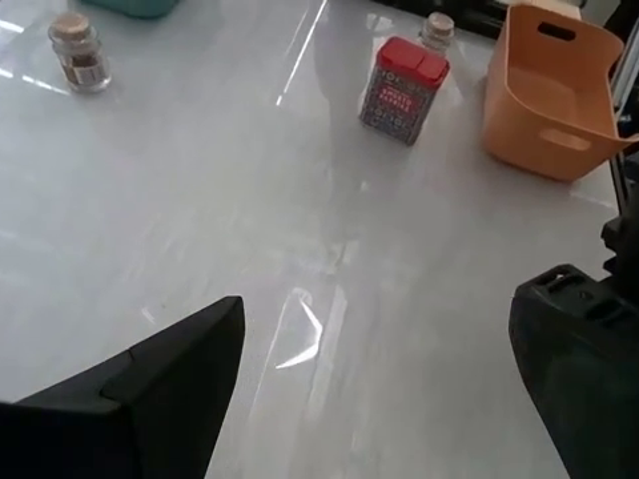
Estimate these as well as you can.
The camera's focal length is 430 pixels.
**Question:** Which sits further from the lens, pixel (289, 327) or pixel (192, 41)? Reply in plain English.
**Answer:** Pixel (192, 41) is more distant.

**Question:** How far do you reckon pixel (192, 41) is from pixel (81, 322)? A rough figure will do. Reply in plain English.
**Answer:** That's roughly 0.33 metres.

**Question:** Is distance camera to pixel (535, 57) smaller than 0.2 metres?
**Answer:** no

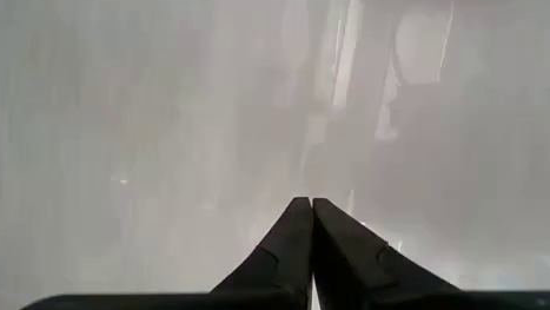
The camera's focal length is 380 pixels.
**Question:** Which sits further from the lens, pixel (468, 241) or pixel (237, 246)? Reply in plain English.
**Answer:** Pixel (237, 246) is more distant.

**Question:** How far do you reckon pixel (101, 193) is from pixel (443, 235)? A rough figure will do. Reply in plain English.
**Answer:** That's roughly 0.17 metres.

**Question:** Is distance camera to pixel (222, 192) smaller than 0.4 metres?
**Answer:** yes

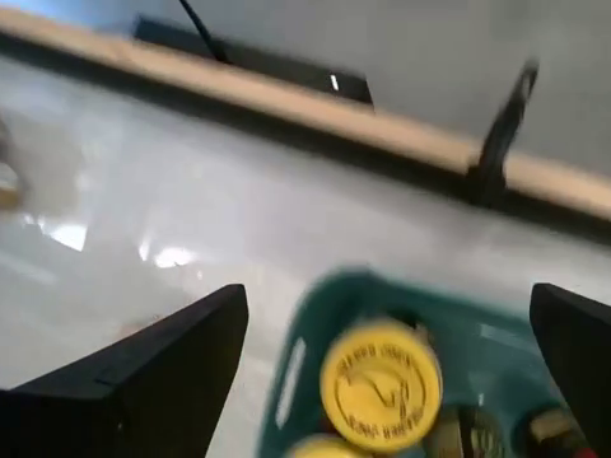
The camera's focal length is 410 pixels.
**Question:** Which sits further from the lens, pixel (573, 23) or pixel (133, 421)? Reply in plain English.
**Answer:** Pixel (573, 23) is more distant.

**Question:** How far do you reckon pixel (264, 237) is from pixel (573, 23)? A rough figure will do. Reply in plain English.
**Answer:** That's roughly 0.66 metres.

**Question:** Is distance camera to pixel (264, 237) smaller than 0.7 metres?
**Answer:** yes

